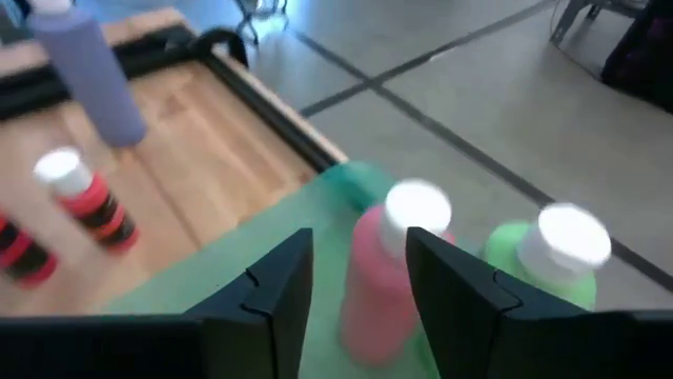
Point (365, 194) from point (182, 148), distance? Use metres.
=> 0.22 m
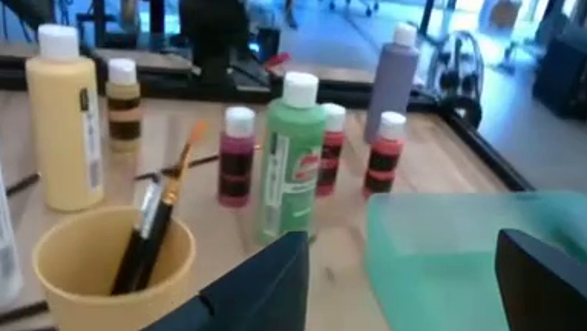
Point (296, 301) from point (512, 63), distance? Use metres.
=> 4.62 m
